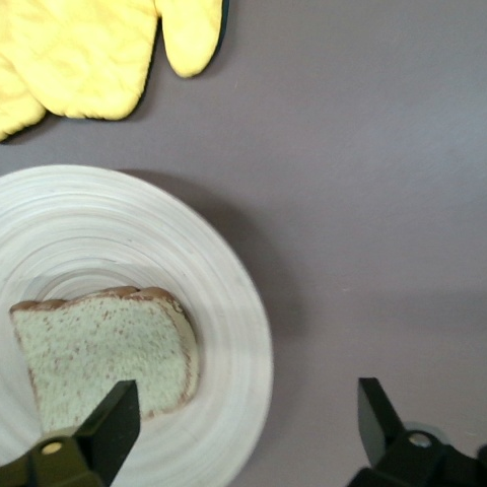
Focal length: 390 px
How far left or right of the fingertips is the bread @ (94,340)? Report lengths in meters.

0.128 meters to the left.

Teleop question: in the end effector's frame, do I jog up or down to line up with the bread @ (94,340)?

Down.

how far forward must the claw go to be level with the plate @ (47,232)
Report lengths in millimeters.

142 millimeters.

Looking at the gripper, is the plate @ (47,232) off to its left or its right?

Left.

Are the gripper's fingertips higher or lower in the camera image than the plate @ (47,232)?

Lower.

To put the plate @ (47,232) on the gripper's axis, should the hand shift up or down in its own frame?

Up.

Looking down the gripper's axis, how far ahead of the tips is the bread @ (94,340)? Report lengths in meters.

0.139 meters.

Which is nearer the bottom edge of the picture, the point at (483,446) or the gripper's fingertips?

The point at (483,446).

